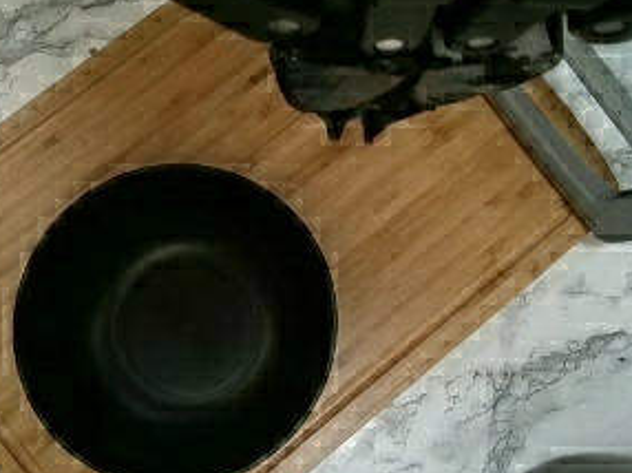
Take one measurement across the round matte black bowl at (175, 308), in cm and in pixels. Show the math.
Real span: about 16.7 cm
Edges: (14, 327), (334, 327)
Span in the image = 334 - 14 = 320 px
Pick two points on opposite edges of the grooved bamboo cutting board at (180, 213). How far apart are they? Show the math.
Real span: about 29.3 cm
Edges: (71, 75), (353, 432)
Span in the image = sqrt((353 - 71)^2 + (432 - 75)^2) = 455 px
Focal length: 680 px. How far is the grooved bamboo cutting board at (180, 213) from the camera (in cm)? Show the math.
Distance = focal length * real span / span in the image = 680 * 29.3 / 455 = 43.8 cm
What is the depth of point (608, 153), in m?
0.446
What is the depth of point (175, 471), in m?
0.348
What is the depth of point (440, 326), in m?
0.417
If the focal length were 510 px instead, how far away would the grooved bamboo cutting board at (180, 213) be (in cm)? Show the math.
Distance = focal length * real span / span in the image = 510 * 29.3 / 455 = 32.8 cm
